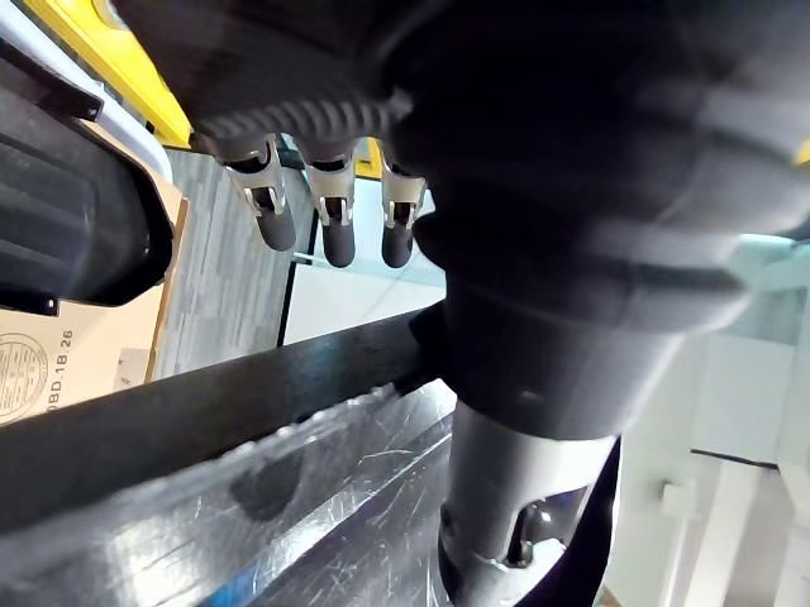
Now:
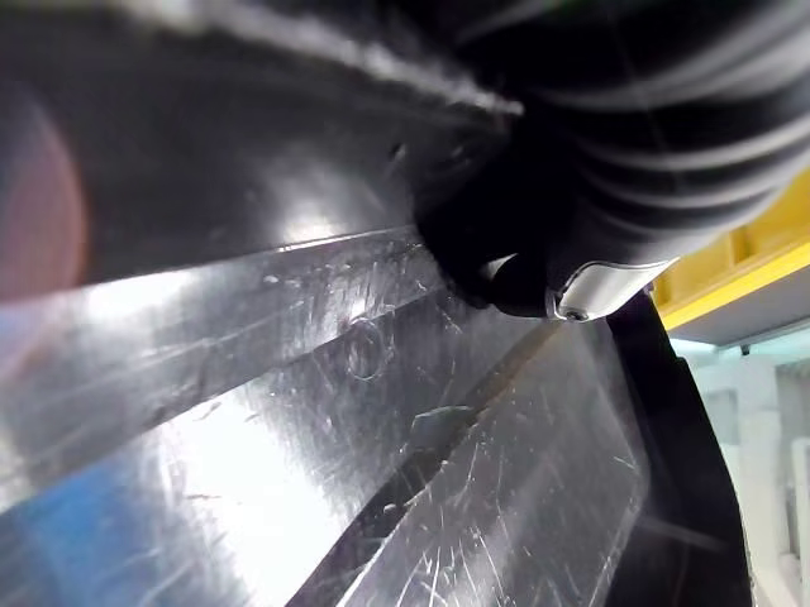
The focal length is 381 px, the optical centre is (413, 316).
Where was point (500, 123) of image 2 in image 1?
moved
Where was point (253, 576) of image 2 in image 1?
out of view
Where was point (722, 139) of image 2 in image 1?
moved
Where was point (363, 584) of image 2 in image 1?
out of view
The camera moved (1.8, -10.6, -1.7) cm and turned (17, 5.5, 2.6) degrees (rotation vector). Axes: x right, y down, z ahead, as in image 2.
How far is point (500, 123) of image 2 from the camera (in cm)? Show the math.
In image 1: it moved, so can't triangulate
Estimated depth: about 6.5 cm
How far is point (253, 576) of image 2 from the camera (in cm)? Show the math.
In image 1: out of view, so can't triangulate
Estimated depth: about 5.5 cm
